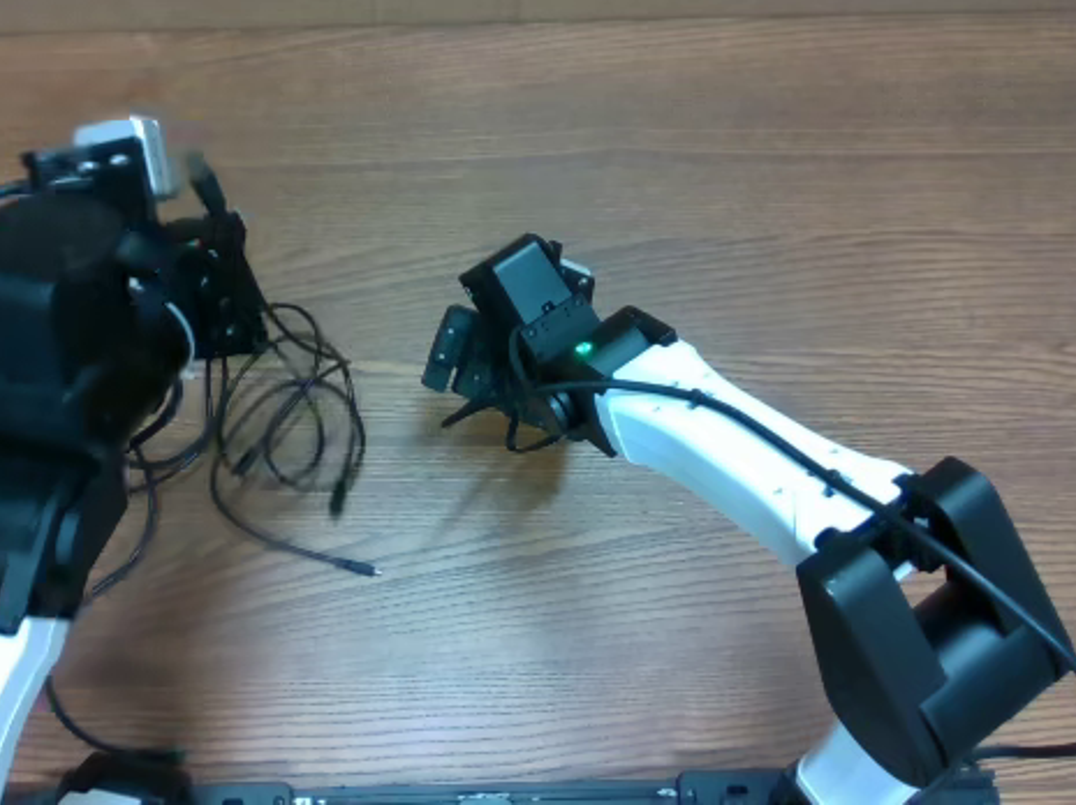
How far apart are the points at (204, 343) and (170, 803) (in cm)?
31.5
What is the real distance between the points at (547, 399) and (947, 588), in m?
0.24
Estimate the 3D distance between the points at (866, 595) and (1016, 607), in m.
0.08
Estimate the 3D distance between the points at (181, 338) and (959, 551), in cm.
38.7
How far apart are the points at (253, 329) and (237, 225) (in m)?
0.11
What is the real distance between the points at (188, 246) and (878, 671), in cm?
37.8
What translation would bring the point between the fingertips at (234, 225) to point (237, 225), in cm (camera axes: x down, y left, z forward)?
0.1, -0.2, -0.6
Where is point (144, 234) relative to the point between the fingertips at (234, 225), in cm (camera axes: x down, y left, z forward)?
1.6, 3.7, -6.8
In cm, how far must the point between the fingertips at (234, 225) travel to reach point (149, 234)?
8.0
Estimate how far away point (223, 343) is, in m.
0.57
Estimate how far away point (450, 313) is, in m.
0.81
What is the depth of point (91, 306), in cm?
44.5
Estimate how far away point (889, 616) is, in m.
0.45
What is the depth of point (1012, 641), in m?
0.46
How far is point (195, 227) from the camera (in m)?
0.56
